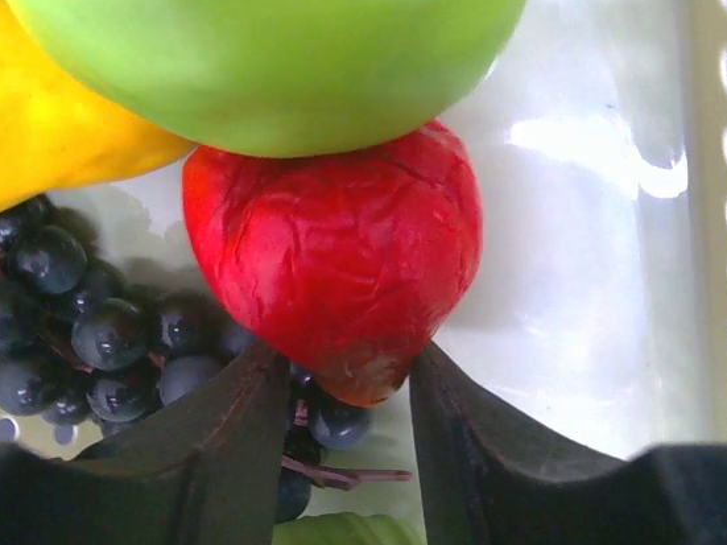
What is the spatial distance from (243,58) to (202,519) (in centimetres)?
5.5

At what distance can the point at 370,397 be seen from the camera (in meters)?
0.125

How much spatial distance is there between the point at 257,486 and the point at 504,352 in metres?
0.091

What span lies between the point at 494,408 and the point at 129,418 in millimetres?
102

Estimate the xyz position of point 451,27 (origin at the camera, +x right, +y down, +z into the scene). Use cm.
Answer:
(1.2, -3.2, 7.6)

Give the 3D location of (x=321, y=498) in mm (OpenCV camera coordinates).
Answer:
(-13, 69, 173)

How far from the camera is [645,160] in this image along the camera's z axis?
13.2cm

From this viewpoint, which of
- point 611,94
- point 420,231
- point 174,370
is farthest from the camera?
point 174,370

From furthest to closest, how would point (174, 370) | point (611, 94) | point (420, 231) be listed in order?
point (174, 370) → point (611, 94) → point (420, 231)

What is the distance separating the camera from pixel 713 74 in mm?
113

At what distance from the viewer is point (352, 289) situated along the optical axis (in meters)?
0.100

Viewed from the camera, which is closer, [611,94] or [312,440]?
[611,94]

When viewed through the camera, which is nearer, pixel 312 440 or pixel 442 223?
pixel 442 223

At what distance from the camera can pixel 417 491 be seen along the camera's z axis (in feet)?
0.604

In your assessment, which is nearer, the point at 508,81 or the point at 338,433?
the point at 508,81

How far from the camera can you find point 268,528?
0.109 m

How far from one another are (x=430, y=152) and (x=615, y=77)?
5.1 centimetres

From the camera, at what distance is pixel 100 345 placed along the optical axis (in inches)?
5.48

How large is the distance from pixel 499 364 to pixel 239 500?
0.103 meters

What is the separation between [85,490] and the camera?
42mm

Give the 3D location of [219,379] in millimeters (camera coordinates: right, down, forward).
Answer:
(-27, 20, 106)

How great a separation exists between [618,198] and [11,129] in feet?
0.425

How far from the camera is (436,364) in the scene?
0.115m
